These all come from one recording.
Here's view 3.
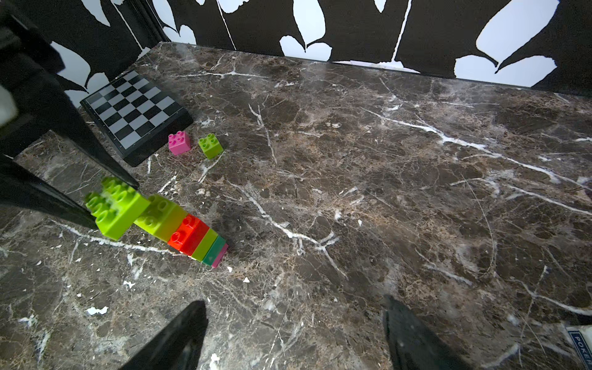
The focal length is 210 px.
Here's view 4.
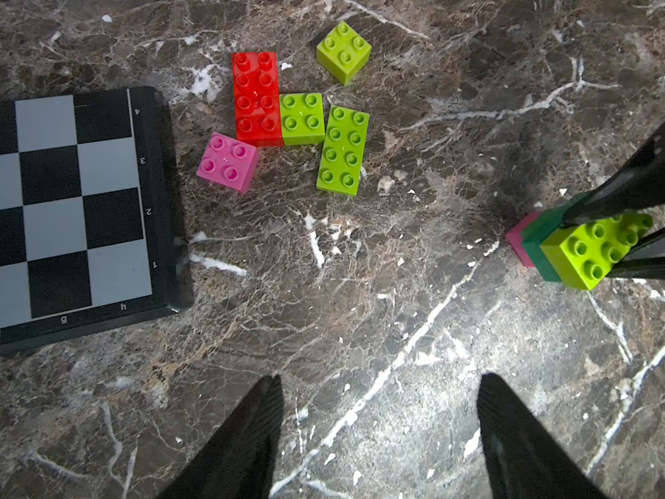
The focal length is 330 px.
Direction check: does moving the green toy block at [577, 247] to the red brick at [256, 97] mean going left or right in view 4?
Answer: Left
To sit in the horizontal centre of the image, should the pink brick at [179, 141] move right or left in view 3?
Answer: Right
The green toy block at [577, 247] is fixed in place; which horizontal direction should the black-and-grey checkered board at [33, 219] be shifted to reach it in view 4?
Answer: Right
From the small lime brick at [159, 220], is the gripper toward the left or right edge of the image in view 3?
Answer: Right
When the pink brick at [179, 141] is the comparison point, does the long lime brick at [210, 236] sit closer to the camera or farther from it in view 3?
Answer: Closer
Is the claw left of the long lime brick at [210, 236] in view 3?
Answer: No
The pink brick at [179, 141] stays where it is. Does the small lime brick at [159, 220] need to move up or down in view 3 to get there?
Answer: Up
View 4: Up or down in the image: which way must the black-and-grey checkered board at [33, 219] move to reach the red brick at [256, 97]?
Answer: Up
